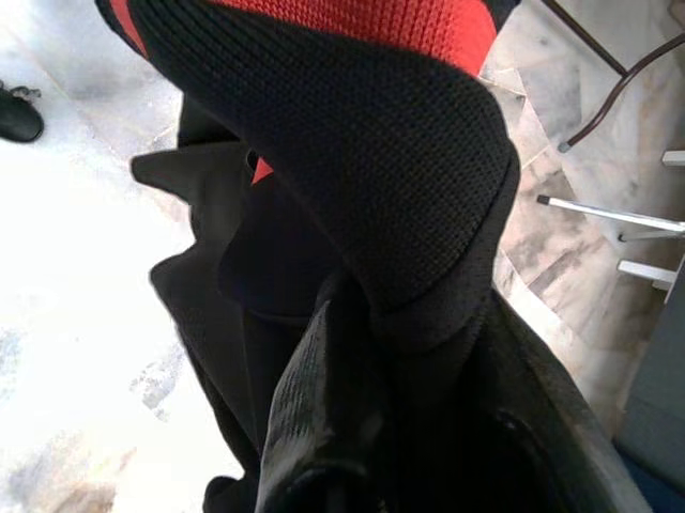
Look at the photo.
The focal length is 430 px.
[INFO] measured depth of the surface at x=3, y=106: 66 centimeters
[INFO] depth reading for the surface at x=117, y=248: 80 centimeters
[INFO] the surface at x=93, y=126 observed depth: 74 centimeters
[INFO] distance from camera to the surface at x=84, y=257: 78 centimeters
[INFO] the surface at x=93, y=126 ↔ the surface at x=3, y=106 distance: 12 centimeters
